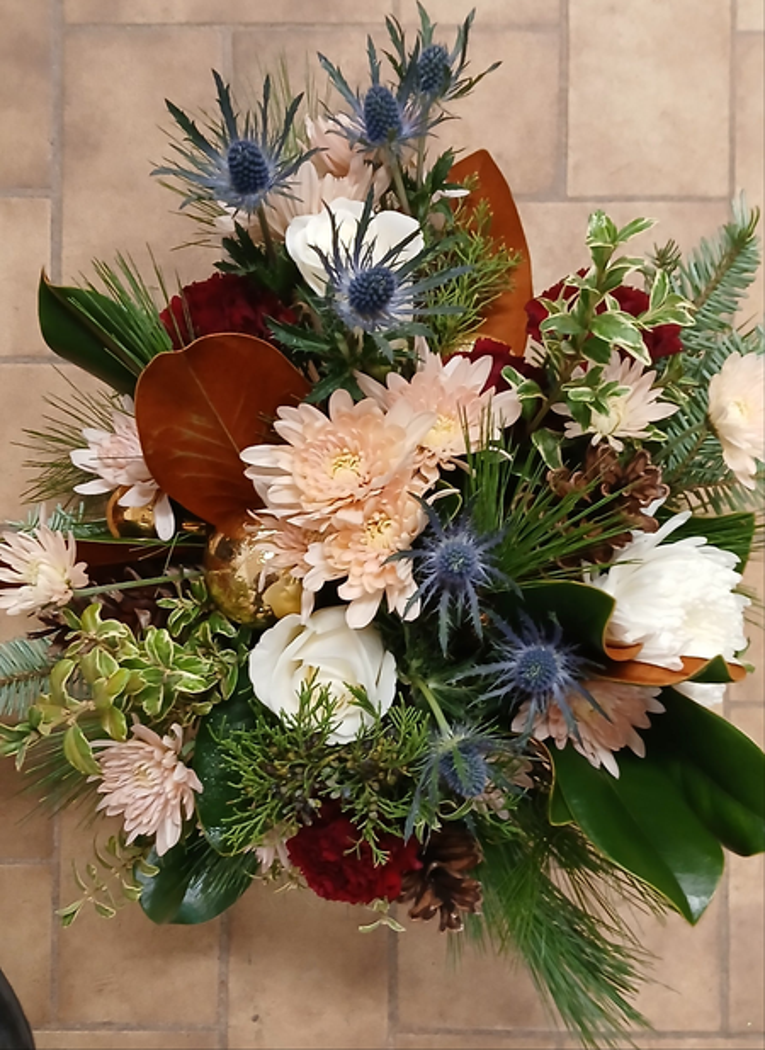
Measured end to end, the gold ornament ball seen at 249,580 is approximately 4.7 centimetres.
Measured across, the pine cone seen at 611,483 comes to 4.5 centimetres.
The length of the burgundy carnation seen at 628,304 is about 6.4 centimetres.
The burgundy carnation seen at 628,304 is at a depth of 56.3 centimetres.
distance from the gold ornament ball seen at 249,580 to the brown magnolia leaf underside seen at 510,237 is roughly 20.9 centimetres
Physically, the peach chrysanthemum seen at 334,459 is about 7.8 centimetres in length.
